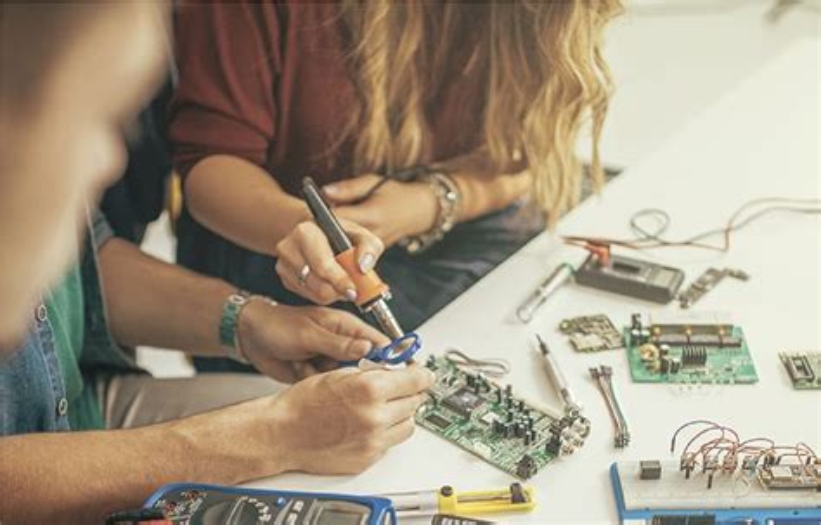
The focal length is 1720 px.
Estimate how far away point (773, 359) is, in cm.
156.2
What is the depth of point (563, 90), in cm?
178.2
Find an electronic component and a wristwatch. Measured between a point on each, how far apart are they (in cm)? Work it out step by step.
Electronic component: at (496, 421), depth ≈ 149.2 cm
Wristwatch: at (444, 212), depth ≈ 185.3 cm
Difference across the image ≈ 19.5 cm
Depth difference = 185.3 - 149.2 = 36.1 cm
Distance = √(difference across the image² + depth difference²) = √(19.5² + 36.1²) = 41.0 cm
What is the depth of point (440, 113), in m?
1.881
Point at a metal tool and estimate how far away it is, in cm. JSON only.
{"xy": [349, 262], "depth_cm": 156.1}
